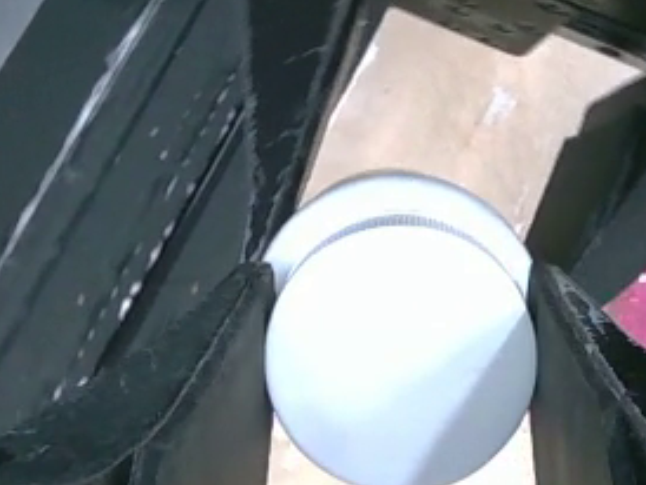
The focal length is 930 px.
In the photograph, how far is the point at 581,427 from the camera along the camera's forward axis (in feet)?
0.27

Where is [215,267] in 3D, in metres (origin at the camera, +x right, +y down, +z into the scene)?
(-0.049, 0.011, 0.444)

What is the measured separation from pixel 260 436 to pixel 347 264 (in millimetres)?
50

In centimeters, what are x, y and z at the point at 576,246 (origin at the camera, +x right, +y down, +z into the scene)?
(4.7, 0.1, 16.8)

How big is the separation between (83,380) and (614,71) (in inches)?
11.38

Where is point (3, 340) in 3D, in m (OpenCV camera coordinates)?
(-0.144, 0.044, 0.441)

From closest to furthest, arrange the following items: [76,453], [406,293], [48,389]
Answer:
[76,453] → [406,293] → [48,389]

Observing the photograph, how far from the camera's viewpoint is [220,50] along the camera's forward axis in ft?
1.48

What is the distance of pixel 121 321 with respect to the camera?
442mm

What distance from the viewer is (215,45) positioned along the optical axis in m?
0.45

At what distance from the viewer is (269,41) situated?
0.15 metres

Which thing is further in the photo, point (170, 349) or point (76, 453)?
point (170, 349)

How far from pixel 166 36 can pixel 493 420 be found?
0.38 meters

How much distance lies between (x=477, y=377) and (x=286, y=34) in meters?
0.06

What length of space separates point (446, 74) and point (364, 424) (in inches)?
13.11

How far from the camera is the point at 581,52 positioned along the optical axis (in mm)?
439

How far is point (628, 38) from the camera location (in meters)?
0.18

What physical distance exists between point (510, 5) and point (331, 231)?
0.07m

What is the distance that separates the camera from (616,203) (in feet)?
0.52

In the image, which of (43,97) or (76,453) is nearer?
(76,453)

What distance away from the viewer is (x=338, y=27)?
148mm

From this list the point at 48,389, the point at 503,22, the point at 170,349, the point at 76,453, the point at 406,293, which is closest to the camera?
the point at 76,453
